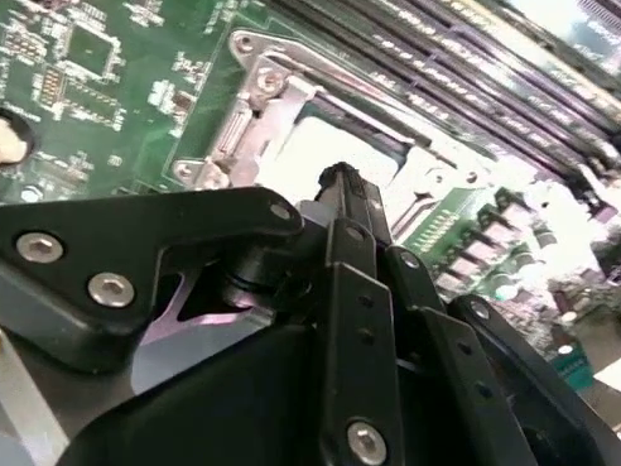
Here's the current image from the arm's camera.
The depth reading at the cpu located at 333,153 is 0.178 m.
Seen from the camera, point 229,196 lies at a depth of 0.111 m.
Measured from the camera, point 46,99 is 0.184 m away.
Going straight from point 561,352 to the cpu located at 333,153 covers 0.142 m.
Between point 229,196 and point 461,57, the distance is 0.095 m.
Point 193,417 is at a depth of 0.066 m.
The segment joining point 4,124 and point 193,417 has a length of 0.168 m.
